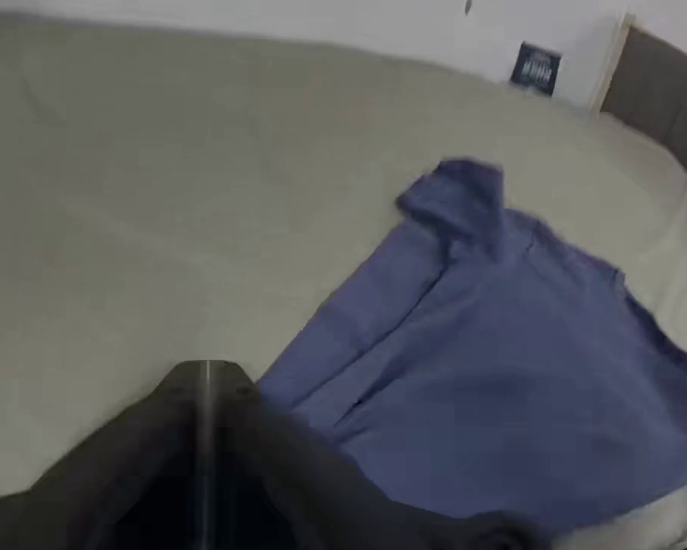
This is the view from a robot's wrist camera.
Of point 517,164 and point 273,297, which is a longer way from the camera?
point 517,164
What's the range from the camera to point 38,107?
18 inches
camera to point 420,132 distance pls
27 inches
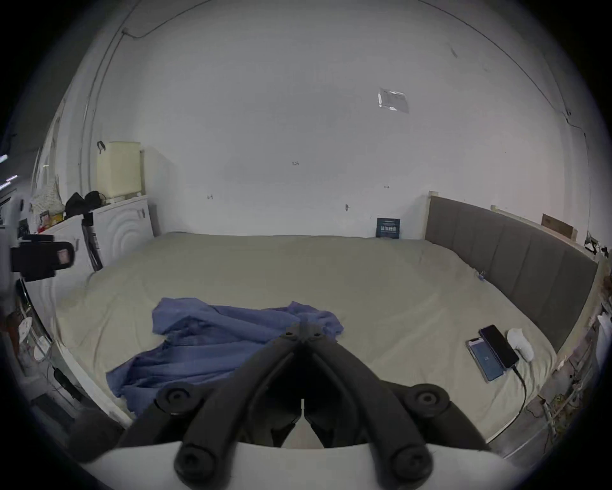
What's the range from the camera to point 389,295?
21 inches
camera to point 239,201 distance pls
47 inches
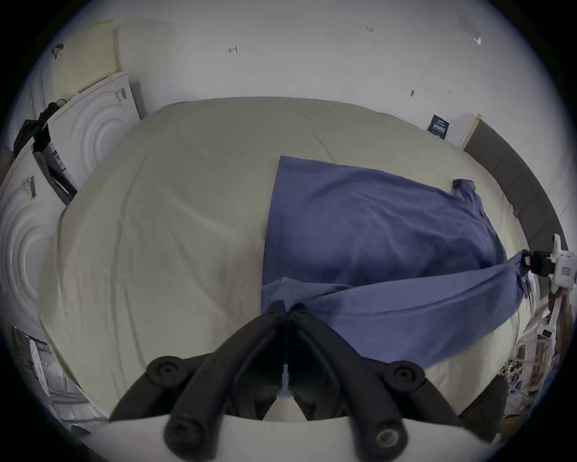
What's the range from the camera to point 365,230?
9 inches
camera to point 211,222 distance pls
9 inches
